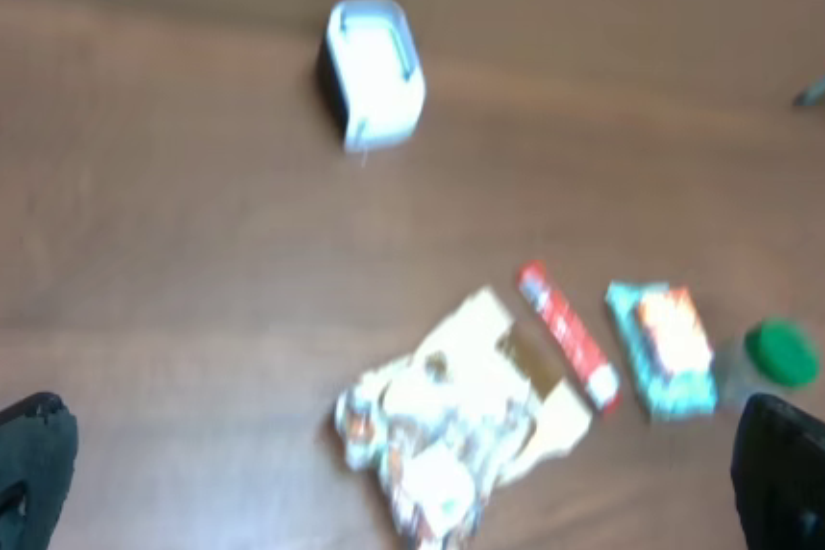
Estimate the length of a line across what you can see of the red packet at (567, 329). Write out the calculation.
Real size ≈ 15.4 cm
Edge pixels: (525, 266), (615, 402)
Size in pixels = √((615 − 525)² + (402 − 266)²) = 163 px
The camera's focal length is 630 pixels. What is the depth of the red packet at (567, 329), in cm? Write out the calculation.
Distance from the camera = focal length × real size / size in pixels = 630 × 15.4 / 163 = 59.5 cm
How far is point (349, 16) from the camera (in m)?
0.637
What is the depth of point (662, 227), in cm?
75.2
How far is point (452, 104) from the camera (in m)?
0.748
